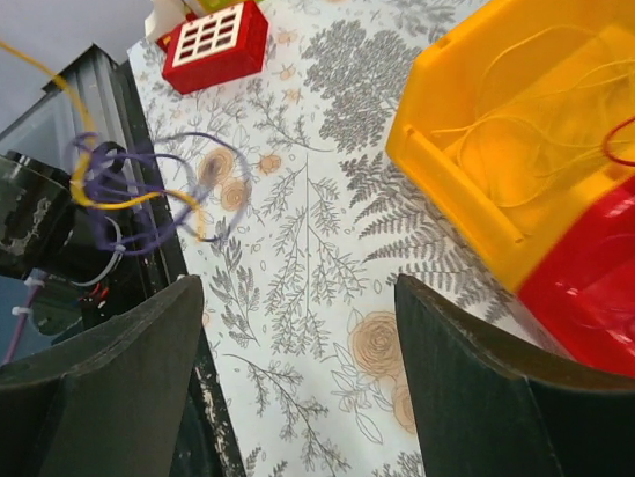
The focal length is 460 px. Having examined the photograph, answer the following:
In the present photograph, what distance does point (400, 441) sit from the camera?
0.253 m

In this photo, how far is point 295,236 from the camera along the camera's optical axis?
334 mm

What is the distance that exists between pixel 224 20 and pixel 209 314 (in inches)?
10.93

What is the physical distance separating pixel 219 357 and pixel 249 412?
1.82 inches

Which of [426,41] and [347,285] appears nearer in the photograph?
[347,285]

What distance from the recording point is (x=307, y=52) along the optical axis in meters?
0.404

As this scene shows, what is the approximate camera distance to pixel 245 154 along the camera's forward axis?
387 mm

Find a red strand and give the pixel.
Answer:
(606,145)

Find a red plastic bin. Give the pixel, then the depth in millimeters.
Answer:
(607,293), 233 millimeters

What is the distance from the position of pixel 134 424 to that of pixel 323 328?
0.694ft

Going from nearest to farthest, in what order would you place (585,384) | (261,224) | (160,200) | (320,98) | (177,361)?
(585,384) < (177,361) < (261,224) < (320,98) < (160,200)

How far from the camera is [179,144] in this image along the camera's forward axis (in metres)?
0.429

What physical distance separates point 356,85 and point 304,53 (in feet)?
0.237

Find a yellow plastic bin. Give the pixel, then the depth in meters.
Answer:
(442,166), 0.256 meters

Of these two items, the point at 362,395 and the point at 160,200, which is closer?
the point at 362,395

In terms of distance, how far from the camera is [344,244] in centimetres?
31.4

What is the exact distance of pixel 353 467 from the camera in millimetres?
258

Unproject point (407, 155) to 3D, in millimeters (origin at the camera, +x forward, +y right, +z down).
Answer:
(277, 55, -50)

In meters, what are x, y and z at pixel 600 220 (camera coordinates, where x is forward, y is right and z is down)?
(0.183, 0.112, -0.007)

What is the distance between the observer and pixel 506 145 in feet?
0.948
